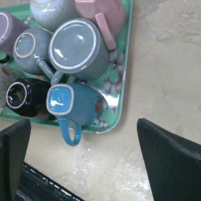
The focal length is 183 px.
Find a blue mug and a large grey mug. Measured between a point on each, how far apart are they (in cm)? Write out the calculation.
Blue mug: pixel (72, 102), depth ≈ 28.2 cm
Large grey mug: pixel (78, 48), depth ≈ 31.4 cm
Gap across the image ≈ 9.4 cm
Depth gap = 31.4 - 28.2 = 3.2 cm
Straight-line distance = sqrt(gap across the image^2 + depth gap^2) = sqrt(9.4^2 + 3.2^2) = 9.9 cm
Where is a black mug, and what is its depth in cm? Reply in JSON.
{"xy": [21, 96], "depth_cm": 31.4}
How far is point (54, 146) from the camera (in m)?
0.408
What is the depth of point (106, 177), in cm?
35.5
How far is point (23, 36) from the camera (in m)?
0.360
